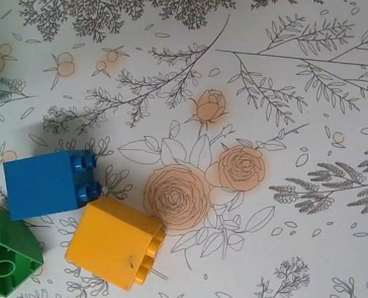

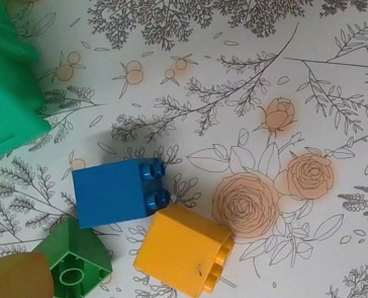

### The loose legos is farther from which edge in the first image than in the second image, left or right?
Right.

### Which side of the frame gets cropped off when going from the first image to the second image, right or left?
Right.

